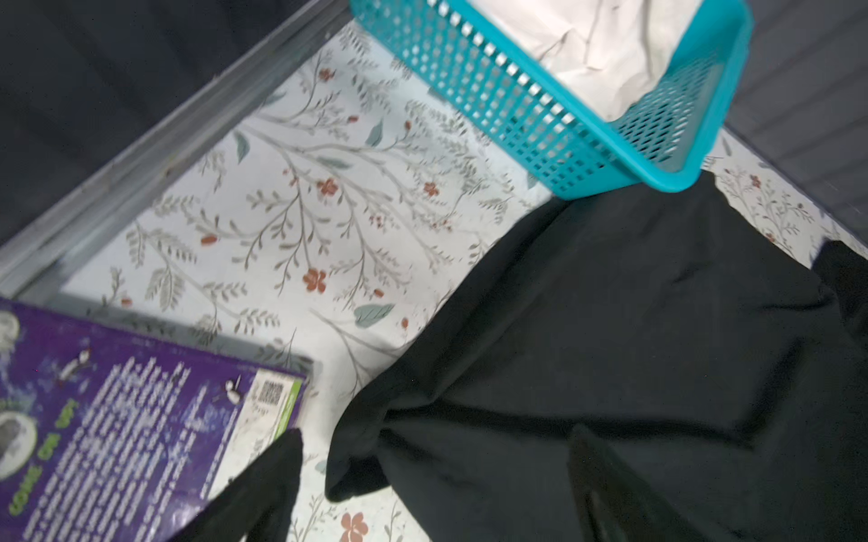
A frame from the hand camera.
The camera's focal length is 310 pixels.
[request] If the gripper pushed the purple book at x=137, y=420 sideways away from itself, which way would the purple book at x=137, y=420 slide, left or right, from the camera's view?
[reply] left
[request] If each half of the frame held a separate inventory, which half's inventory, left or right, would be missing the purple book at x=137, y=420?
[reply] right
